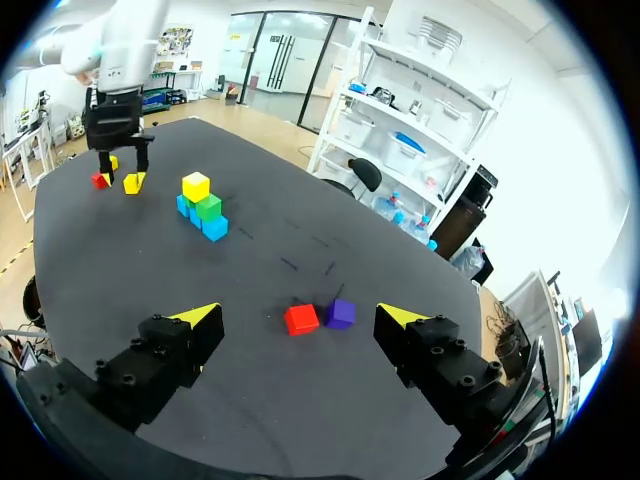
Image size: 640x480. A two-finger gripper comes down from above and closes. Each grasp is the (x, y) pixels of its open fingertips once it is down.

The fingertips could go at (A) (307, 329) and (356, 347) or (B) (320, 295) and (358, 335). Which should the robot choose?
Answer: B

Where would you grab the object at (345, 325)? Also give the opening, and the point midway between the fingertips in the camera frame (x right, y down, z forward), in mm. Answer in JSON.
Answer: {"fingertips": [[332, 342], [340, 295]], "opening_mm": 77, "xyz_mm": [43, 118, 275]}

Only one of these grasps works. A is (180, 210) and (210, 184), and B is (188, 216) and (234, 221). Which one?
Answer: A

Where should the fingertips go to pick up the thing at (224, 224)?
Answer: [[180, 194], [224, 198]]

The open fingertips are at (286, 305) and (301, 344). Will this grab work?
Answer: Yes

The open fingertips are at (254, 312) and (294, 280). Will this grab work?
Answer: No

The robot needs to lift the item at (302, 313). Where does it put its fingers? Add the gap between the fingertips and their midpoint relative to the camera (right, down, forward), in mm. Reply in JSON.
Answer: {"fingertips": [[289, 303], [309, 344]], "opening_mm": 63, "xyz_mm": [-8, 117, 253]}

